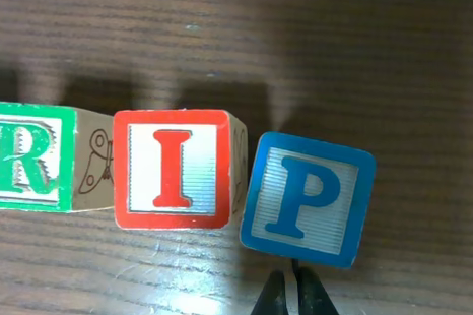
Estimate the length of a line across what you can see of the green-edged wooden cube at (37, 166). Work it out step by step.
Real size ~ 2.7 cm
Edge pixels: (35, 211), (42, 105)
Size in the image = sqrt((42 - 35)**2 + (211 - 105)**2) = 106 px
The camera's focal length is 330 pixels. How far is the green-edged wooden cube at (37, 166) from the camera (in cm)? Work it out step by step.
Depth = focal length * real size / size in the image = 330 * 2.7 / 106 = 8.4 cm
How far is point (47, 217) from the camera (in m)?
0.116
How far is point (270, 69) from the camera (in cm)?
11.0
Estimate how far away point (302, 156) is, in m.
0.087
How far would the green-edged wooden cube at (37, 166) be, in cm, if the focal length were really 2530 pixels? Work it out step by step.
Depth = focal length * real size / size in the image = 2530 * 2.7 / 106 = 64.4 cm
